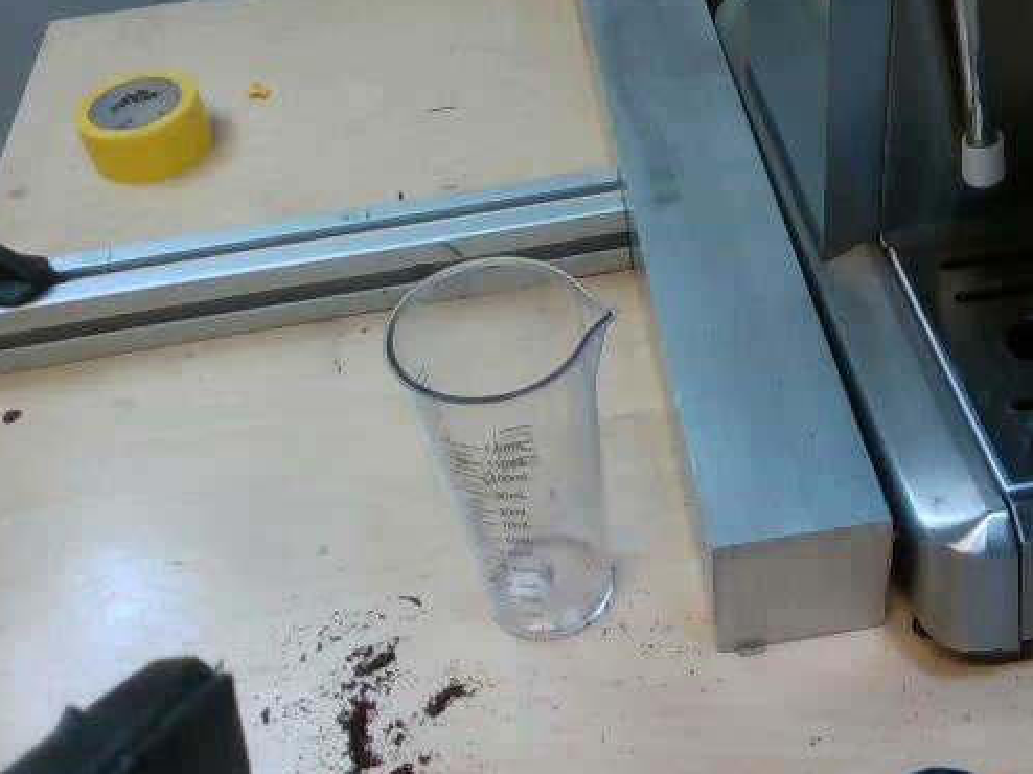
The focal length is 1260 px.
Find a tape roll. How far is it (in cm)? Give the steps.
Pixel: (145, 130)
Edges: (86, 149), (202, 107)
Apparent size = sqrt((202 - 86)^2 + (149 - 107)^2) = 123 px
Actual size: about 5.4 cm
Distance = focal length * actual size / apparent size = 1260 * 5.4 / 123 = 55.3 cm
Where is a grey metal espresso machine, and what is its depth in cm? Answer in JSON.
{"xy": [1019, 122], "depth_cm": 39.2}
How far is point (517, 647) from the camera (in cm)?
39.0
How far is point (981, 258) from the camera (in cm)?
40.8
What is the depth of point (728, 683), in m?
0.38
